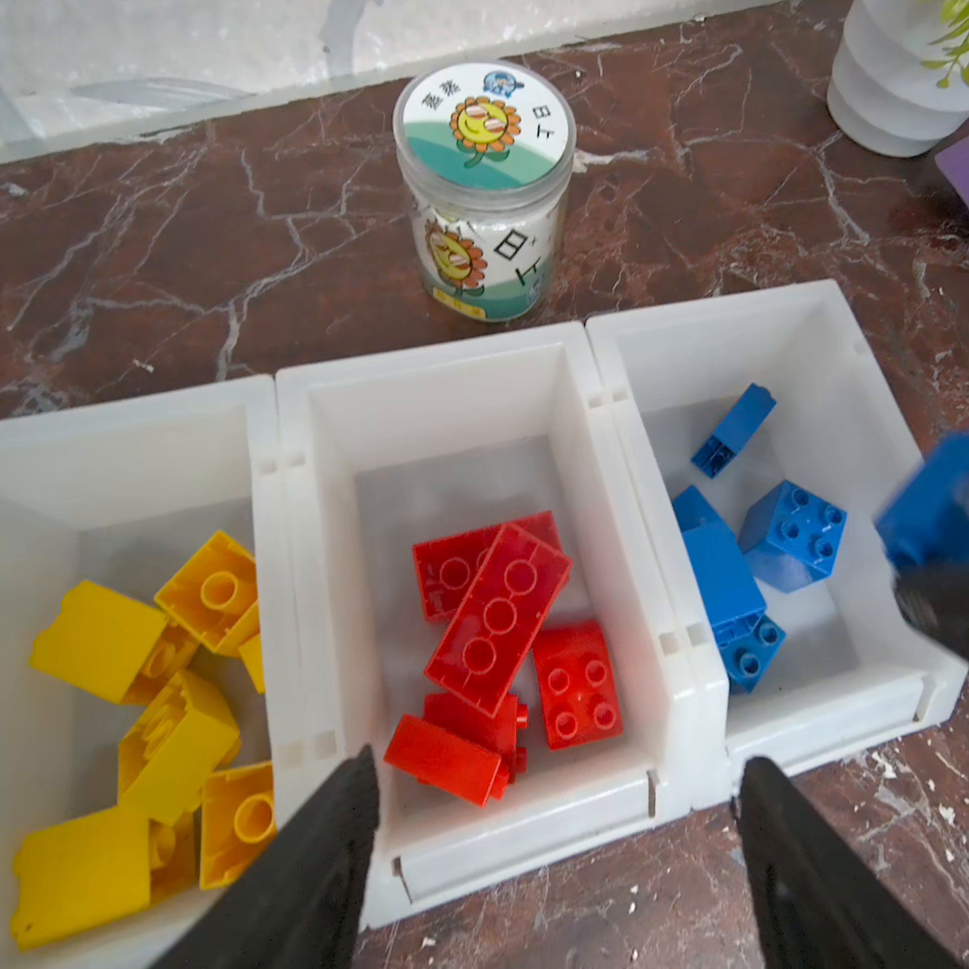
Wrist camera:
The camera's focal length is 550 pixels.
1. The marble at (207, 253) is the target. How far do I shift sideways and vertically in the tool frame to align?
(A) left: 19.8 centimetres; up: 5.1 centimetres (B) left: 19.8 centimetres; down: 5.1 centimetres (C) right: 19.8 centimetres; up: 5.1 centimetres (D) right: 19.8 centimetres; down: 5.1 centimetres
A
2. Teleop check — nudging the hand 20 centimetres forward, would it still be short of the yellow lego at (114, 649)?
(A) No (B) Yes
A
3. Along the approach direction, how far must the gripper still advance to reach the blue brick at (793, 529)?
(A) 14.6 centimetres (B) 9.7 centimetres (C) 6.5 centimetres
A
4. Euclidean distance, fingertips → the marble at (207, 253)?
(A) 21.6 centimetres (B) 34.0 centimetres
B
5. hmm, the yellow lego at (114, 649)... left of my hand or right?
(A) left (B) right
A
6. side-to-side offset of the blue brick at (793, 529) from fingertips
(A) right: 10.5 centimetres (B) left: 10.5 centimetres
A
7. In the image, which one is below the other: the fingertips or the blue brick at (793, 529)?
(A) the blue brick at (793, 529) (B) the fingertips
B
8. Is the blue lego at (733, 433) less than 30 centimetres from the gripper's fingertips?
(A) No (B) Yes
B
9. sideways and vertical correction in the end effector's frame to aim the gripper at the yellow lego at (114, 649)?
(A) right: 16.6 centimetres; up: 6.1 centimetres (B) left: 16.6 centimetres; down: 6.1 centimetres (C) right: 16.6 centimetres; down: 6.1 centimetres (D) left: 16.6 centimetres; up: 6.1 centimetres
B
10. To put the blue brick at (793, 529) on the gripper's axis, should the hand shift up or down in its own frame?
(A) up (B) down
B
